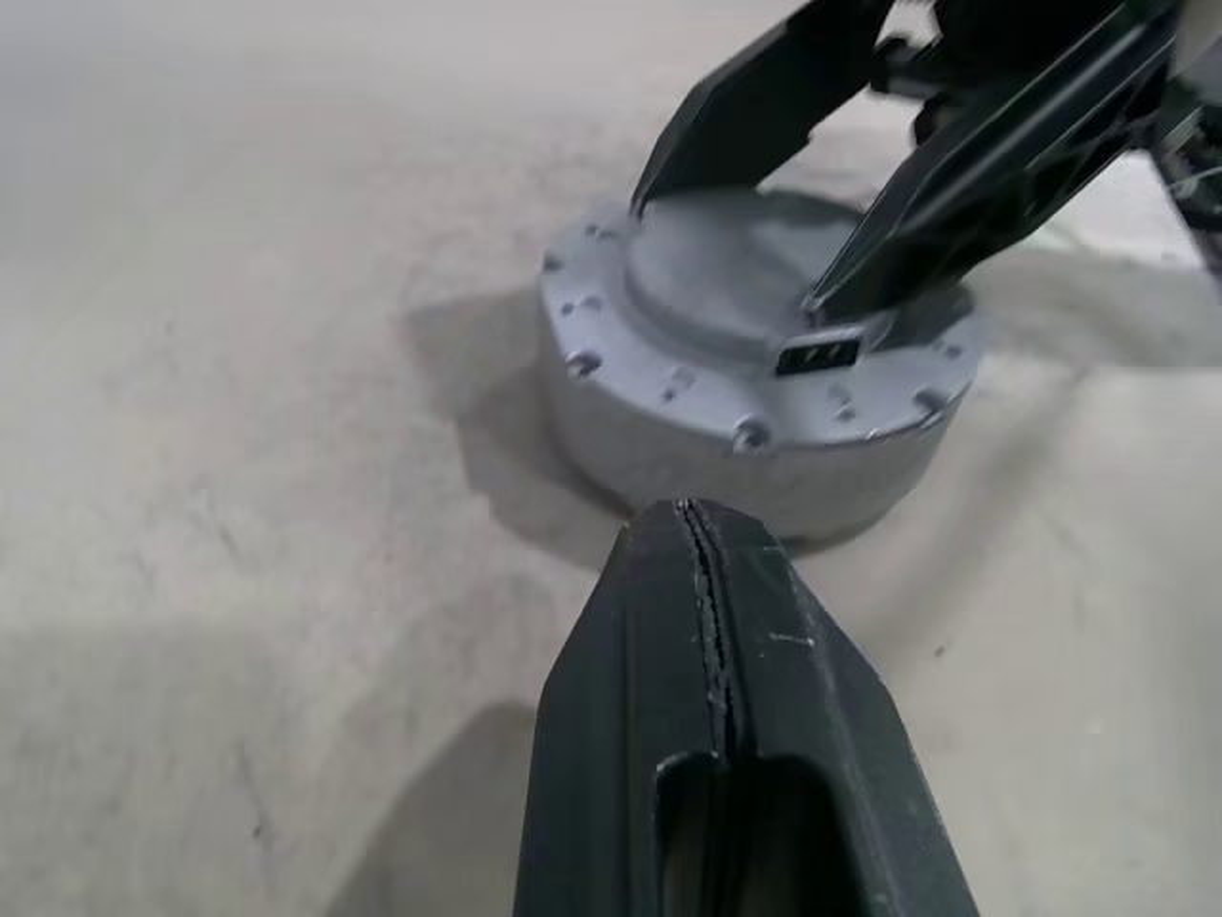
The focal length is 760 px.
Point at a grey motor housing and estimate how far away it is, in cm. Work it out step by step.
Pixel: (680, 329)
Edge pixels: (540, 315), (961, 400)
Size in the image = sqrt((961 - 540)**2 + (400 - 315)**2) = 429 px
Actual size ~ 8.3 cm
Distance = focal length * actual size / size in the image = 760 * 8.3 / 429 = 14.7 cm
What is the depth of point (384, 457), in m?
0.158
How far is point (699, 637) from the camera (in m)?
0.067
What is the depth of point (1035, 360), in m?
0.205
